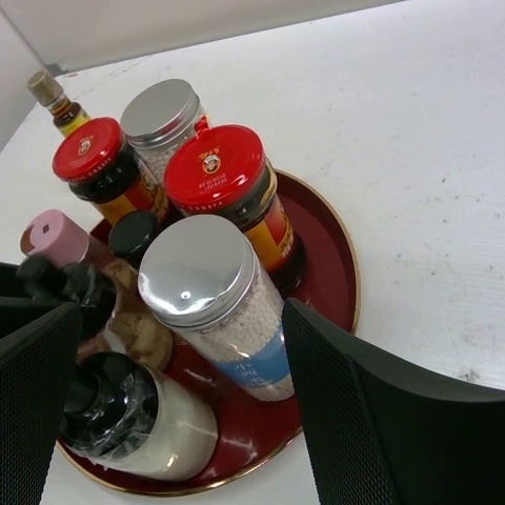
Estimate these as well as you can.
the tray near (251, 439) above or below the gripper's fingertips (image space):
Below
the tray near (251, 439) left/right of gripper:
Right
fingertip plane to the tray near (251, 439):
0.6 centimeters
